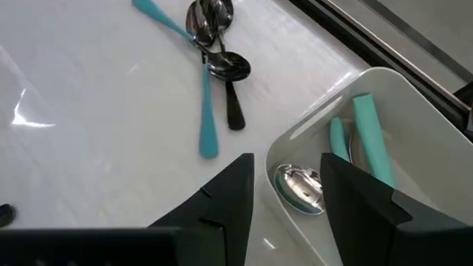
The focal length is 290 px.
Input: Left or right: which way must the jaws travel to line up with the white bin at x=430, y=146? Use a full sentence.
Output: To line up with the white bin at x=430, y=146, the gripper must shift right.
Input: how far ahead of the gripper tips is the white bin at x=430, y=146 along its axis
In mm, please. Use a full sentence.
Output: For the fingertips to be even with the white bin at x=430, y=146, the arm must advance 123 mm.
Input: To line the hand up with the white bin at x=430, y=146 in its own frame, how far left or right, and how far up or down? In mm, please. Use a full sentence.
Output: The gripper should go 124 mm to the right and 50 mm down.
